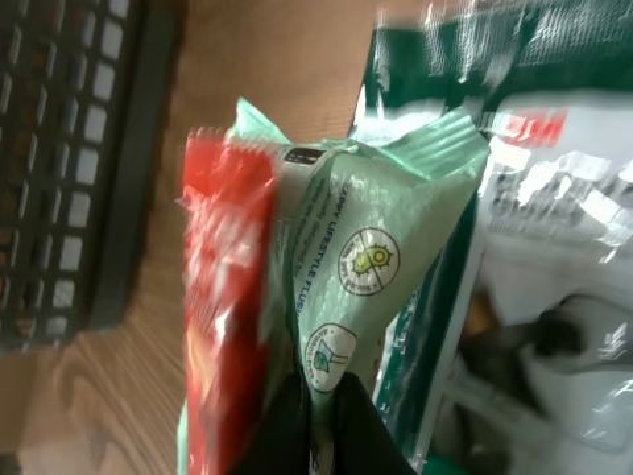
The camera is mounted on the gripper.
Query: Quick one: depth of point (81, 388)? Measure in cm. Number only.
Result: 44.7
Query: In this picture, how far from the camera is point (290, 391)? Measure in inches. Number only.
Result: 3.2
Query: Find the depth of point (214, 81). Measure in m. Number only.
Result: 0.321
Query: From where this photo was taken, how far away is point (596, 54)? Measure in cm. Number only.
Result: 12.1
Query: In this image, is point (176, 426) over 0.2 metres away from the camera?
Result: yes
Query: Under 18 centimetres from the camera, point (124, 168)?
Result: no
